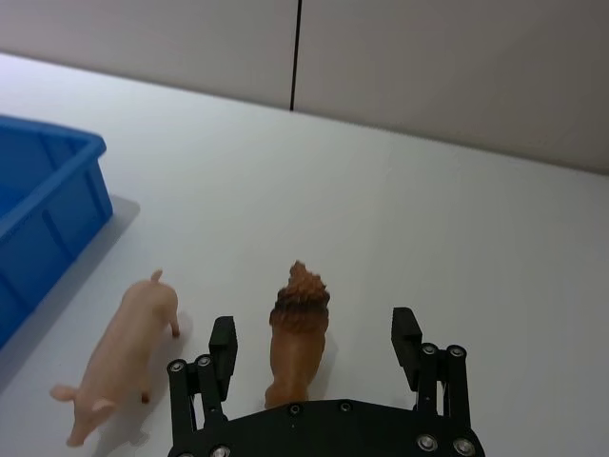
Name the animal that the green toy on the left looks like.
A pig, but it's pink, not green.
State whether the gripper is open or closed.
The gripper is open.
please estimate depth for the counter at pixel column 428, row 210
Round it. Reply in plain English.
Around 37 cm.
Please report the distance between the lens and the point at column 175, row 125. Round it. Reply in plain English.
About 44 cm from the camera.
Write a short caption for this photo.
Robot gripper above toy animals on a white surface
